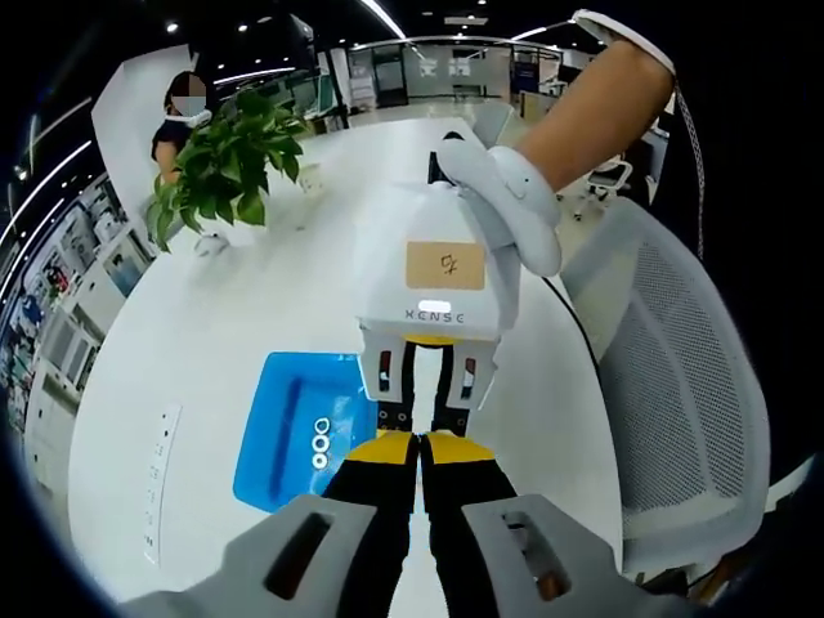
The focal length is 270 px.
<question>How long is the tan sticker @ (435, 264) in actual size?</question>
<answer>Approx. 0.026 meters</answer>
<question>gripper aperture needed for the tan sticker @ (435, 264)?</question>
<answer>Approx. 0.015 meters</answer>
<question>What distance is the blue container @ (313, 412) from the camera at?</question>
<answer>Approx. 0.270 meters</answer>
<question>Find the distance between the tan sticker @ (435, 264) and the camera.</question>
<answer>Approx. 0.087 meters</answer>
